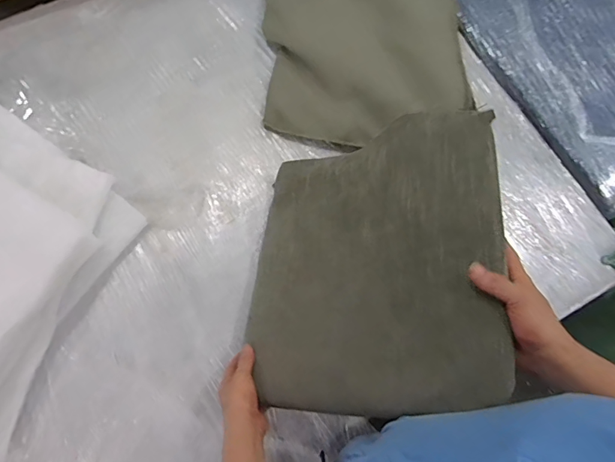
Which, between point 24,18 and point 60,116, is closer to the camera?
point 60,116

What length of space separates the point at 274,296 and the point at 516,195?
563 mm

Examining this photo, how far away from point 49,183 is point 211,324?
0.423 m

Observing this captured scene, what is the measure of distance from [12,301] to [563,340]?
856mm

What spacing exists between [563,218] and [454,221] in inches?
19.04

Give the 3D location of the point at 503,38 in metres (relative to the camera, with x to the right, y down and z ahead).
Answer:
(0.464, -0.457, 0.995)

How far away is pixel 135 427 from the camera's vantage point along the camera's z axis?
0.731 metres

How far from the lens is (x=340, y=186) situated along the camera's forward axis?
2.338 feet

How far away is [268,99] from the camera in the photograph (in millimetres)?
939

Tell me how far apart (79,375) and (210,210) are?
1.270ft

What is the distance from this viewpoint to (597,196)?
90.0 centimetres

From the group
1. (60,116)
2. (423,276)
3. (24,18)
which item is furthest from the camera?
(24,18)

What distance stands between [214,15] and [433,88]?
545 millimetres

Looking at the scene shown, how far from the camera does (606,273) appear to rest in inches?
33.55

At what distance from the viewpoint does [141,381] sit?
0.755 m

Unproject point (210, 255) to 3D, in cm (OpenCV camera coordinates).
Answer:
(-19.4, 5.0, 84.1)

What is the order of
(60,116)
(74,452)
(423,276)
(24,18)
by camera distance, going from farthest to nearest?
(24,18) > (60,116) > (74,452) > (423,276)

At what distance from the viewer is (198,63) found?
0.976 m

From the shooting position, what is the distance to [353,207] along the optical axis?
66.7 cm

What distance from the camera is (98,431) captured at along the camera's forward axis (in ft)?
2.405

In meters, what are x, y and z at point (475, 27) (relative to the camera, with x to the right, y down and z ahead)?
(0.404, -0.488, 1.010)
